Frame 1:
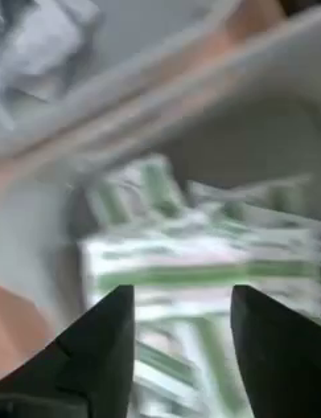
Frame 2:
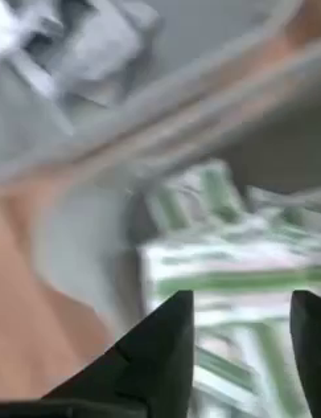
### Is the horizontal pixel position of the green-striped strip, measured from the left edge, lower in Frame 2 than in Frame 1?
no

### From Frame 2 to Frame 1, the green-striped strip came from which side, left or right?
right

